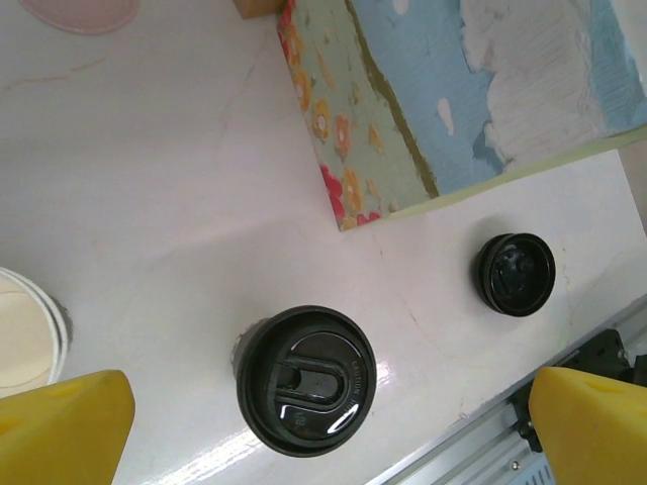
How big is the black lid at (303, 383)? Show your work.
True size ≈ 8.6 cm
Edge pixels: (265, 442), (347, 318)
Size in pixels = √((347 − 265)² + (442 − 318)²) = 149 px
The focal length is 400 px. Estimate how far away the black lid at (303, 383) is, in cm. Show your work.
Distance from the camera = focal length × true size / size in pixels = 400 × 8.6 / 149 = 23.1 cm
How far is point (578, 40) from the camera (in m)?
0.155
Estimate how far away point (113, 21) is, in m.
0.317
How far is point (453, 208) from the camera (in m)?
0.443
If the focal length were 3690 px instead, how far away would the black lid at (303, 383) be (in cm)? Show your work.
Distance from the camera = focal length × true size / size in pixels = 3690 × 8.6 / 149 = 213.0 cm
